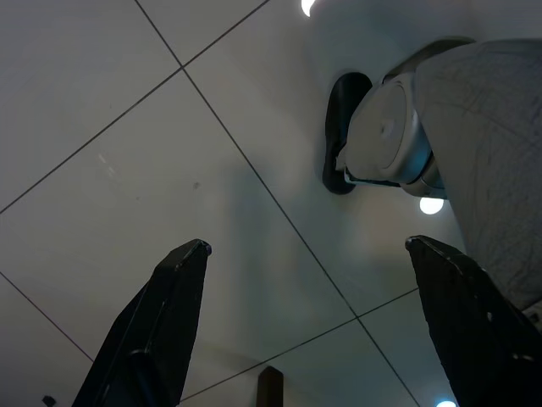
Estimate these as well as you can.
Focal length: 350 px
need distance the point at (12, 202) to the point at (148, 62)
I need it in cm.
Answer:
36.7 cm
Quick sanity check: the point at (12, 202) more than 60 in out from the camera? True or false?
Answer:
false
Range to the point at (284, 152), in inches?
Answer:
23.1 in
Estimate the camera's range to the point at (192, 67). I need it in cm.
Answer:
54.6 cm
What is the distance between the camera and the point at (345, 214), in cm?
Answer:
61.6 cm
